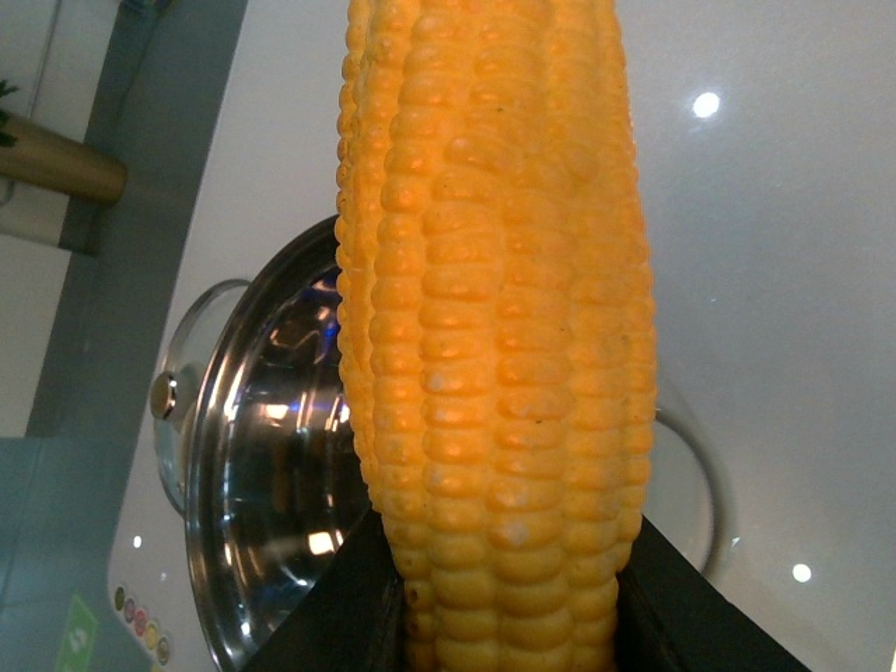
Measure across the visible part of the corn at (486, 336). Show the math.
True size ≈ 4.4 cm
Edge pixels: (339, 336), (655, 336)
Apparent size = 655 − 339 = 316 px
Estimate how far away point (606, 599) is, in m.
0.07
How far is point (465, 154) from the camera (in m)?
0.07
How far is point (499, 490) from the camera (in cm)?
6.5
